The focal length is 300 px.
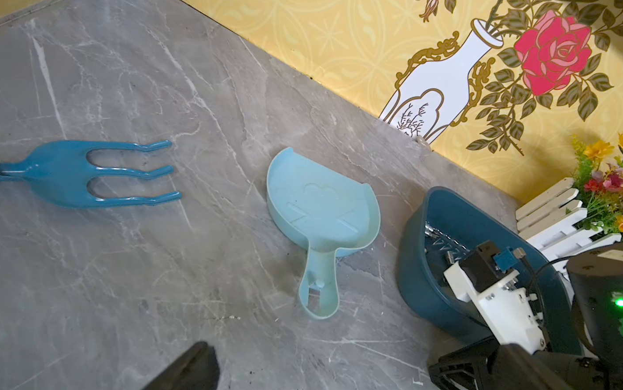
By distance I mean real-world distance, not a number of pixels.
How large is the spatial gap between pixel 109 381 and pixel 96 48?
0.327 m

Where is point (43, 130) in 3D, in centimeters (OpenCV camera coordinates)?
(-23.1, -5.3, 29.3)

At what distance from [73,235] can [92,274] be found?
3.4cm

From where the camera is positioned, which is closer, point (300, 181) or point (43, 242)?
point (43, 242)

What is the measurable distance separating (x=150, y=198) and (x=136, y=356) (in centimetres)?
12.2

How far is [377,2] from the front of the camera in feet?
1.457

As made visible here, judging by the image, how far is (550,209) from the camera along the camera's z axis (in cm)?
48.1

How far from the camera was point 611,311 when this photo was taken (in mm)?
158

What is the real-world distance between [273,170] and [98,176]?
159mm

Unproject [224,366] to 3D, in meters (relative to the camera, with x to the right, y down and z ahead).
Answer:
(-0.065, 0.125, 0.243)

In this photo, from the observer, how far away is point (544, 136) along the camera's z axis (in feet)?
1.711

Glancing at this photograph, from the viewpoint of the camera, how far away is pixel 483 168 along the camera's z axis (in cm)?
60.1

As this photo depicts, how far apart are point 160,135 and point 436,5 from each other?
16.48 inches

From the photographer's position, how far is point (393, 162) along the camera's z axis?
0.484m

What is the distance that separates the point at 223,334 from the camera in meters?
0.255

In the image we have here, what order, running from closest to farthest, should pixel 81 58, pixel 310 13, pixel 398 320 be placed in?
pixel 398 320
pixel 81 58
pixel 310 13

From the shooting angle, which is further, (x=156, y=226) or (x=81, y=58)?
(x=81, y=58)

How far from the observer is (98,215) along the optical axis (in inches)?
10.66

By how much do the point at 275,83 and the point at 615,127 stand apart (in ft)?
2.048

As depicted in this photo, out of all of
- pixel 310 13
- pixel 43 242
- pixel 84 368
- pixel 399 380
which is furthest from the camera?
pixel 310 13

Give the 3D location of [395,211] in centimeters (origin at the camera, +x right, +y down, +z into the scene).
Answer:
(12.6, 2.2, 42.0)

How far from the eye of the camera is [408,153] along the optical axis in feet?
1.702
